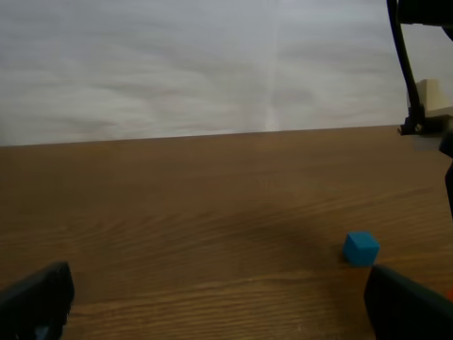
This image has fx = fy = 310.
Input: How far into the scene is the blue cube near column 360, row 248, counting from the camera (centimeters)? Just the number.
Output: 33.6
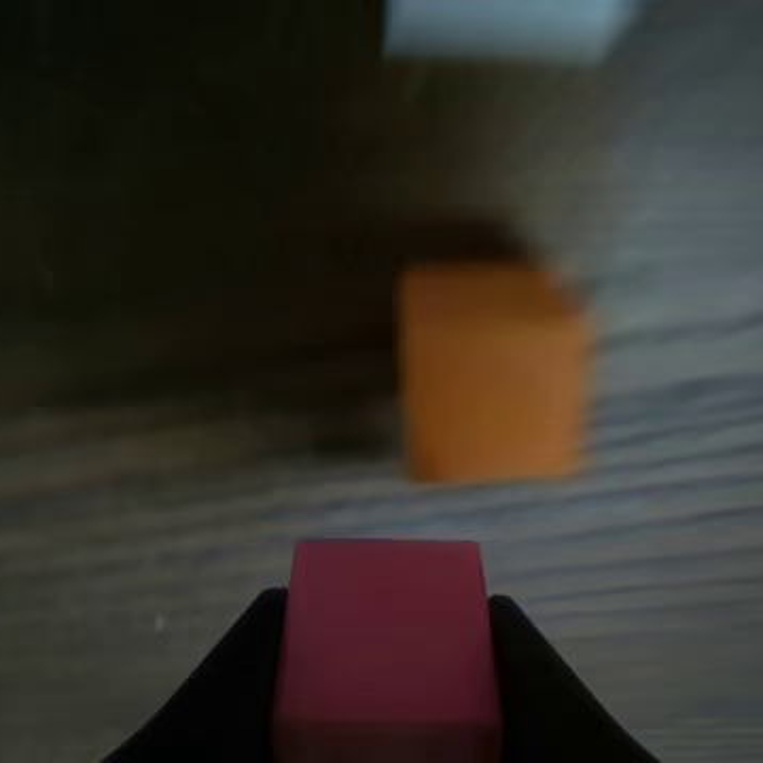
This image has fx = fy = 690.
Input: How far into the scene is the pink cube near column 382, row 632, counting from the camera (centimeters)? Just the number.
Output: 8.3
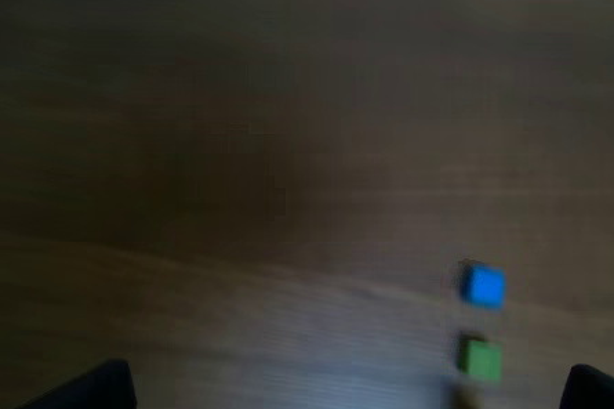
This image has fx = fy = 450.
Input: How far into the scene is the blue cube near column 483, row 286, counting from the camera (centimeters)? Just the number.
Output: 38.4
